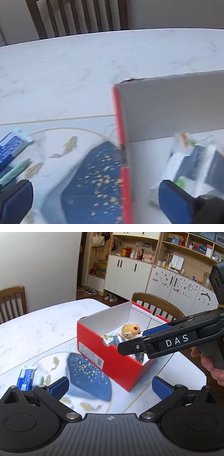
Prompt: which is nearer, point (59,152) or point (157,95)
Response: point (157,95)

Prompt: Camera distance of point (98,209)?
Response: 0.319 m

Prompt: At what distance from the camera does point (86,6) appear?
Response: 1.177 m

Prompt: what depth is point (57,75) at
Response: 0.540 m

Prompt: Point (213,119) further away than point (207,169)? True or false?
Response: true

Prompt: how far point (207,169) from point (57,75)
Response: 0.368 m

